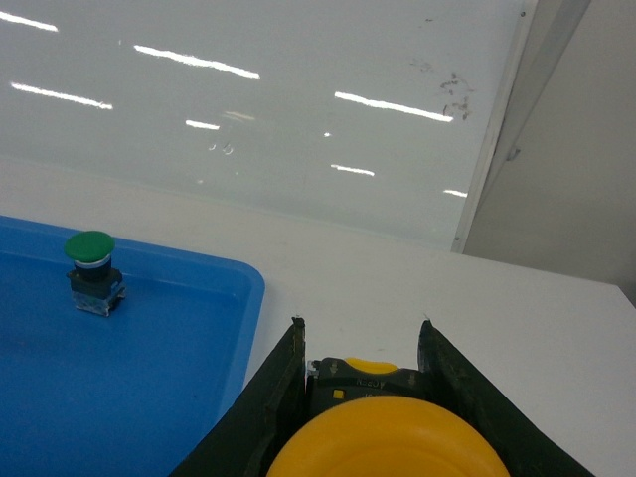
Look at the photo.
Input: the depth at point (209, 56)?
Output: 522 mm
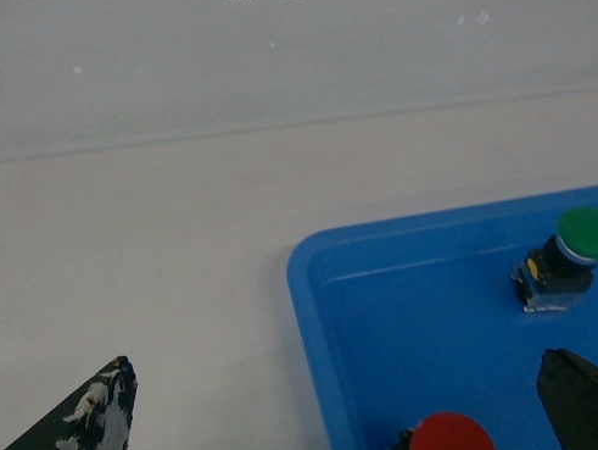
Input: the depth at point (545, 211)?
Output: 361 mm
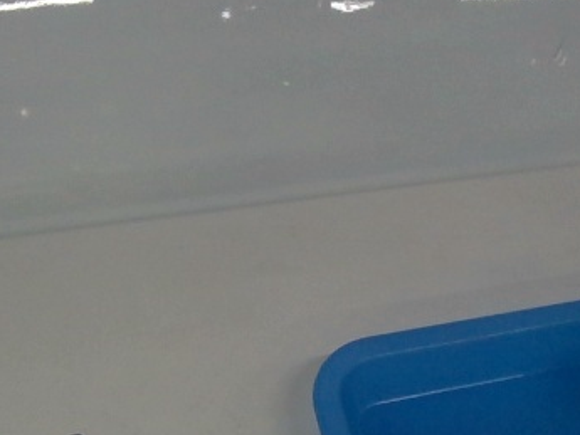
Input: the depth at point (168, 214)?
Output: 473 mm
